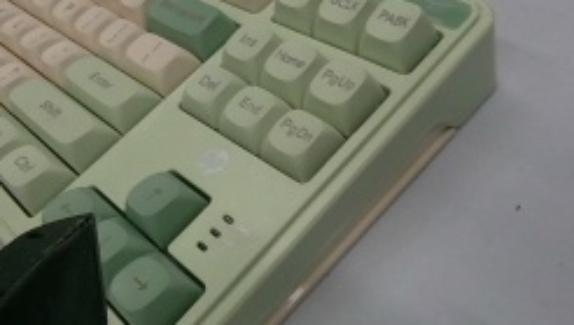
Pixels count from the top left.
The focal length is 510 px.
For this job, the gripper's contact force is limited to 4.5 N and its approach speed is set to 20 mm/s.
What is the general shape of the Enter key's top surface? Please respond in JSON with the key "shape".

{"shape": "rounded rectangle"}

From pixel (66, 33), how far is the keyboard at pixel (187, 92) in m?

Approx. 0.081 meters.

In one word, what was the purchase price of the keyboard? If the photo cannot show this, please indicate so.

Unknown

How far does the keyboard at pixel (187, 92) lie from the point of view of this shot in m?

Approx. 0.164 meters.

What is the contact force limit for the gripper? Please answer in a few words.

4.5 N

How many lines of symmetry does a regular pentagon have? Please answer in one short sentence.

A regular pentagon has five lines of symmetry.

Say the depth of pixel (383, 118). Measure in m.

Approx. 0.143 meters.

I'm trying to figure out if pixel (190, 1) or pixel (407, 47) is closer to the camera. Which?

Pixel (407, 47).

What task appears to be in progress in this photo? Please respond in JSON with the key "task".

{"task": "possibly pressing or approaching keys on a keyboard, though the exact task is unclear"}

